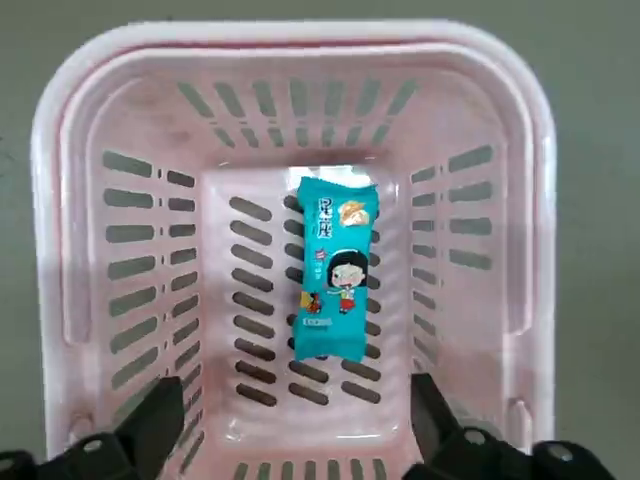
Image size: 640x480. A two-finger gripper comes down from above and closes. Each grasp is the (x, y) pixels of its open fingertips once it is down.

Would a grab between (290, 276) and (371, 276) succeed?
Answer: Yes

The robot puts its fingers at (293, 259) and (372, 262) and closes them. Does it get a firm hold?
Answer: Yes

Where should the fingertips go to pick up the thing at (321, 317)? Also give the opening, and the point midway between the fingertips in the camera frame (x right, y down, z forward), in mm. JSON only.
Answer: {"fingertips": [[289, 266], [376, 270]], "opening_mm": 66, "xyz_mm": [9, 20, 292]}

